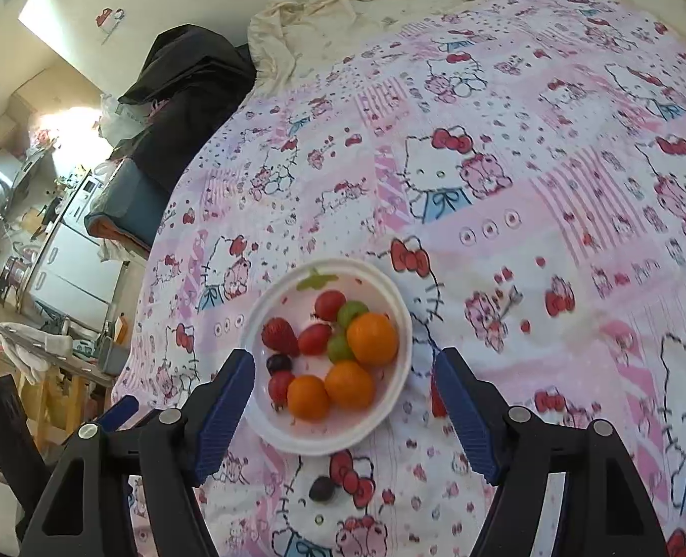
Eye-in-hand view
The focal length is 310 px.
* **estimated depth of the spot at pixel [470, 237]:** 10.1 inches
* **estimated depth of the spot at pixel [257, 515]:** 9.1 inches
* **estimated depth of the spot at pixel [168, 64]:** 33.1 inches
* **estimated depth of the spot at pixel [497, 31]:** 14.7 inches
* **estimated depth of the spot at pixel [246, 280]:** 15.0 inches
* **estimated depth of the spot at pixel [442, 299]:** 10.1 inches
